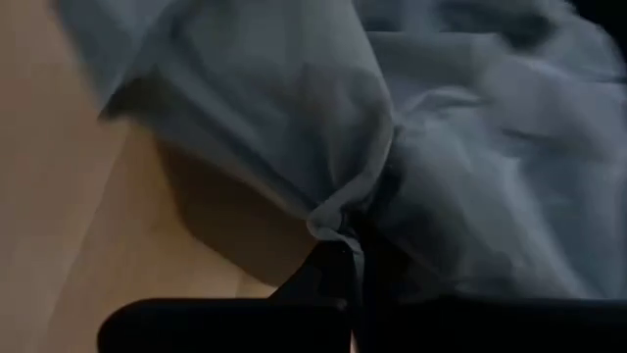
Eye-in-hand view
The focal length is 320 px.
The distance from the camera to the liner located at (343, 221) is 4 inches.
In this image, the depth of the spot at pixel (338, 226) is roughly 4 inches.
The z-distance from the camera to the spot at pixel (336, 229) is 4 inches.
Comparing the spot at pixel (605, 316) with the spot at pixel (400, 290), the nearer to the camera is the spot at pixel (605, 316).
